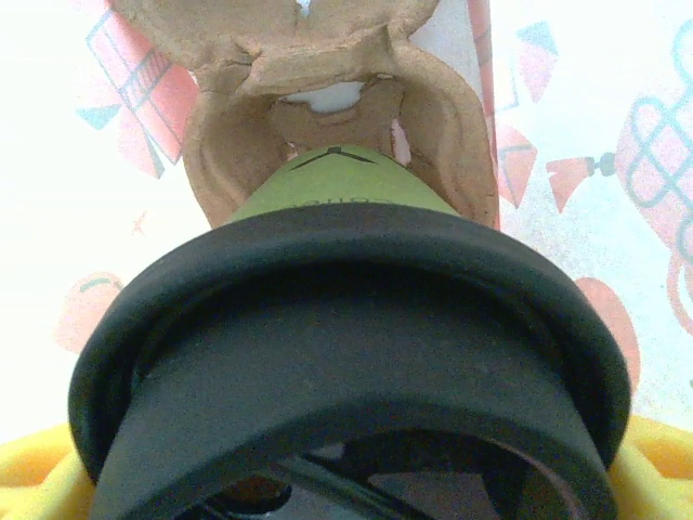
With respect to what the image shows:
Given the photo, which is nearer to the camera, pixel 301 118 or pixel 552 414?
pixel 552 414

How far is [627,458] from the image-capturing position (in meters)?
0.074

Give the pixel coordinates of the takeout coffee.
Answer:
(336,195)

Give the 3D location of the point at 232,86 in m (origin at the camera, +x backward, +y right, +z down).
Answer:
(-0.147, -0.038, -0.061)

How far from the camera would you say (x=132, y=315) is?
63mm

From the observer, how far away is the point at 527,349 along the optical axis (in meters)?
0.069

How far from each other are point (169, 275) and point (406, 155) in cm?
13.3

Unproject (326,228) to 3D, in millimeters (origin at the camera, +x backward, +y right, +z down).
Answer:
(-61, -2, -5)

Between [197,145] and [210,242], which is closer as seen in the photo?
[210,242]

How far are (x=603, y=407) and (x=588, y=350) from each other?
0.014 m

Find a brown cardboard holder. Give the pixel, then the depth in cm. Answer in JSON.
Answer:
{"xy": [229, 130], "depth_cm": 15.5}

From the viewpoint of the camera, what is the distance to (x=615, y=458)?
0.076 m

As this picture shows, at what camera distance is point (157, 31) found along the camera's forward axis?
0.145 meters

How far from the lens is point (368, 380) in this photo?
52 millimetres

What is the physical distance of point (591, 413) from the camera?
0.078m

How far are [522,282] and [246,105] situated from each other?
4.93 inches

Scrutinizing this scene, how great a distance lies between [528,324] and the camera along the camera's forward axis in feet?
0.244

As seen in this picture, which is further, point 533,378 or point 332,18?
point 332,18
